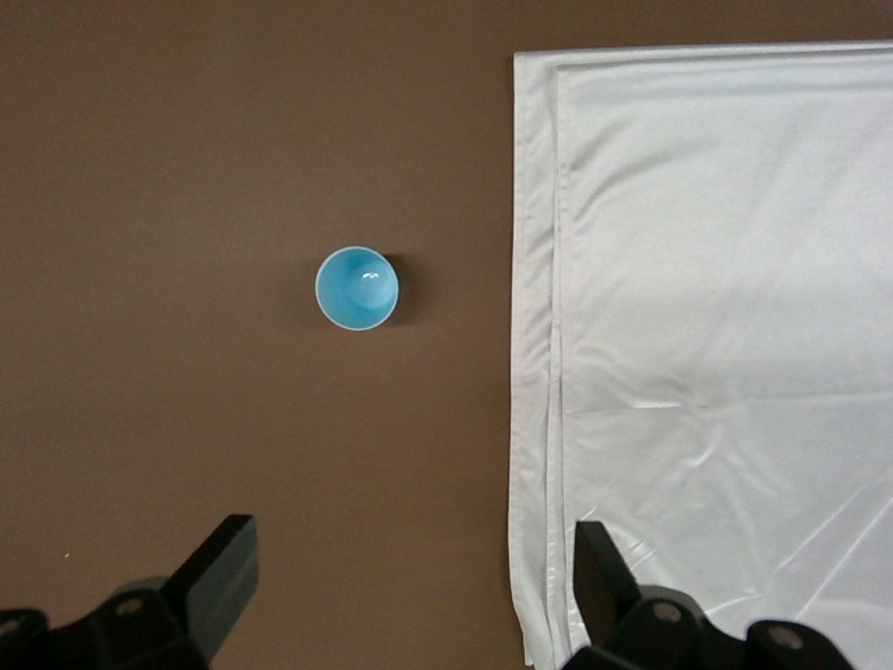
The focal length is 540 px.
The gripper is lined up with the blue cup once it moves 8.9 centimetres to the left and 8.3 centimetres up.
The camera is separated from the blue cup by 57.4 centimetres.
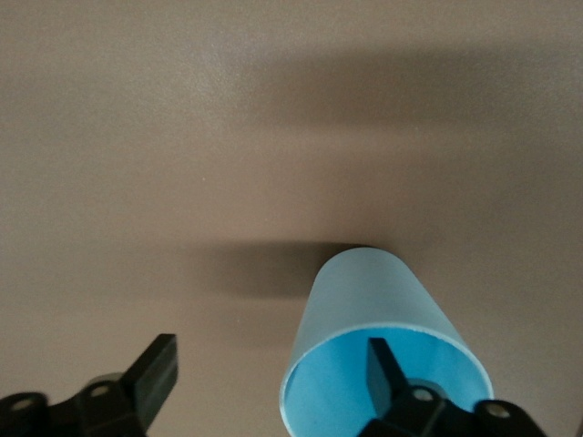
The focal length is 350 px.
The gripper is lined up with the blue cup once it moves 3.8 centimetres to the right and 3.7 centimetres up.
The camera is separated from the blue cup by 13.3 centimetres.
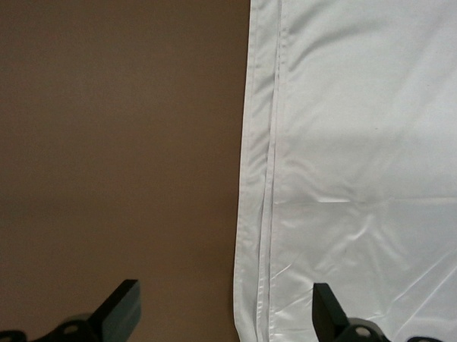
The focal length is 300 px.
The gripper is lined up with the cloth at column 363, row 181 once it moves 20.4 centimetres to the right and 4.0 centimetres up.
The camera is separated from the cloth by 48.4 centimetres.
